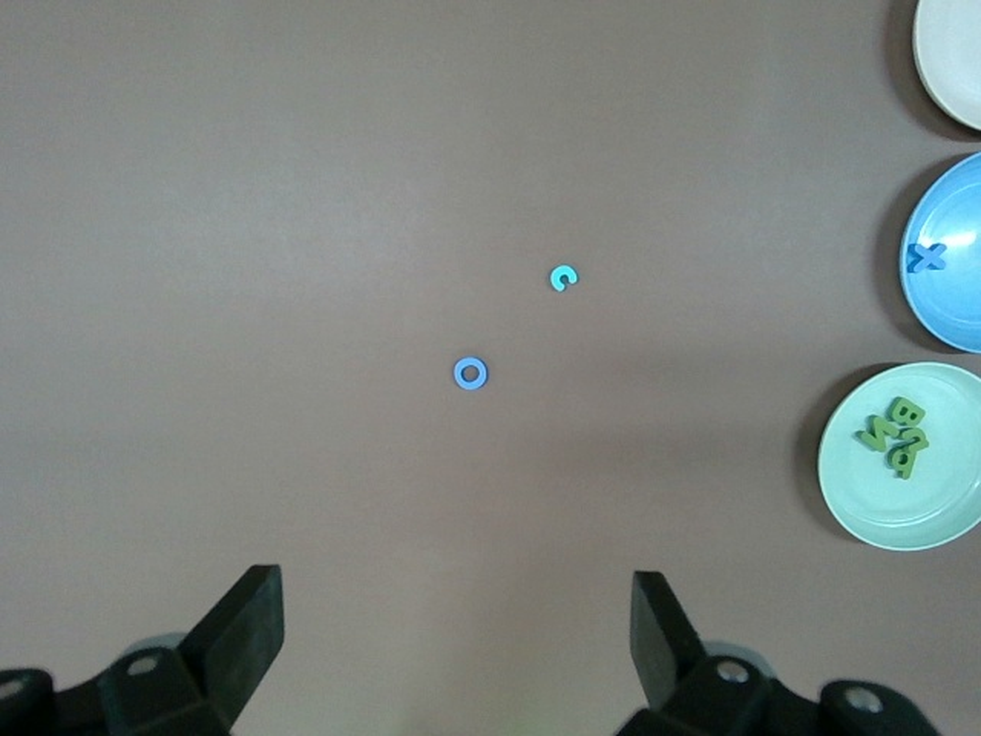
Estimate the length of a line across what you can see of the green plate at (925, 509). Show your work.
True size ~ 19.3 cm
Edges: (899, 367), (899, 549)
Apparent size = 549 - 367 = 182 px
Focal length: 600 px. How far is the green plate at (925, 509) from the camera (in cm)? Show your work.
Depth = focal length * true size / apparent size = 600 * 19.3 / 182 = 63.6 cm
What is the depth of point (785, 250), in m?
0.591
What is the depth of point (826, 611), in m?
0.649
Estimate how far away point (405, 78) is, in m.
0.563
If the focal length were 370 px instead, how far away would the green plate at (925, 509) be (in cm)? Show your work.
Depth = focal length * true size / apparent size = 370 * 19.3 / 182 = 39.2 cm
